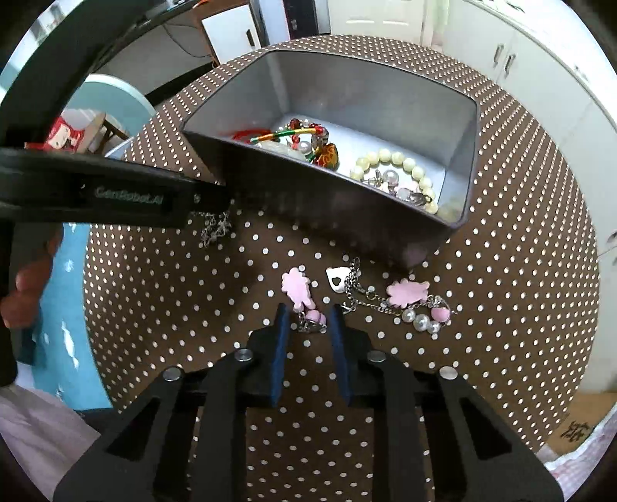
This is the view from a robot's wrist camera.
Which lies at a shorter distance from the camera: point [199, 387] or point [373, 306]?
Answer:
point [199, 387]
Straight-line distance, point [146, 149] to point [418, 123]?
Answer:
about 10.5 in
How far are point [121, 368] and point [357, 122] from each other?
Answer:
about 10.9 in
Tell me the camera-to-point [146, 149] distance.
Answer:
about 7.9 in
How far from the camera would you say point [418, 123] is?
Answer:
about 5.3 in
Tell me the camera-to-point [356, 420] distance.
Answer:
about 4.5 in
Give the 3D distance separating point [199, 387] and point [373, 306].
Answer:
about 3.9 in
